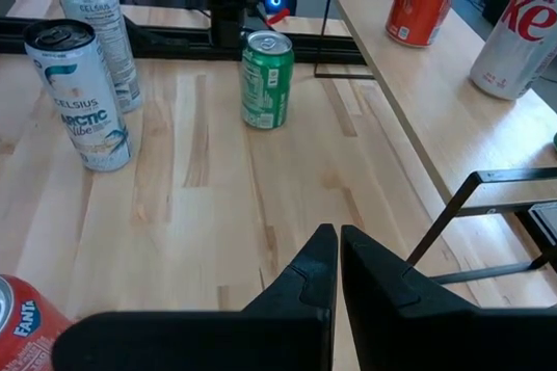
- Rotate this picture by 180°. Which side is the red can at column 417, row 16 on relative to the green Sprite can at column 267, row 52, right or left? Format: JSON
- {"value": "left"}
- If the Diet Coke can at column 535, row 27 is towed to the left on screen, is it being pulled toward the red can at column 417, row 16? Format: JSON
- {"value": "yes"}
- In a list sorted by decreasing x-coordinate, would an object exactly at the image centre come after or before the Diet Coke can at column 535, row 27? Format: JSON
- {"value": "after"}
